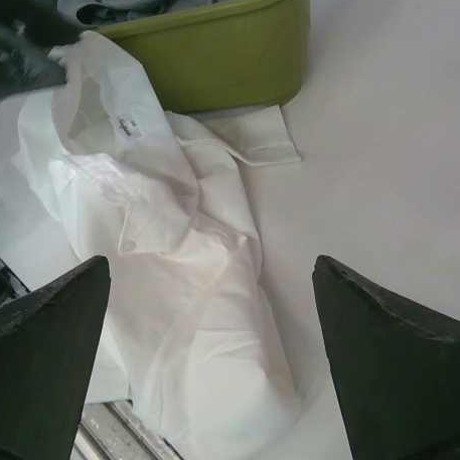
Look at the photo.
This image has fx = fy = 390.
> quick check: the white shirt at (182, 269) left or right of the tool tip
Left
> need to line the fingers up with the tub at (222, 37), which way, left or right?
Right
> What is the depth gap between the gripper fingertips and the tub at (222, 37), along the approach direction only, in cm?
Approximately 32.4 cm
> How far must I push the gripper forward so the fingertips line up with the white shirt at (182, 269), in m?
Approximately 0.128 m
